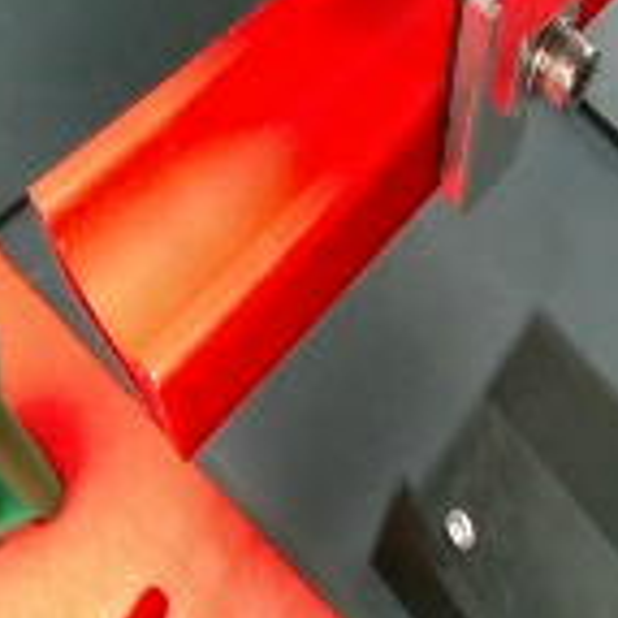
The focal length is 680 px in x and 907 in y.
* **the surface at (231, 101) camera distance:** 5.0 inches.
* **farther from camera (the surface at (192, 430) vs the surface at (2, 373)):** The surface at (2, 373).
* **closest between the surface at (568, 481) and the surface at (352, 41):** The surface at (352, 41).
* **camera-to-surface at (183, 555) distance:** 9.5 inches.
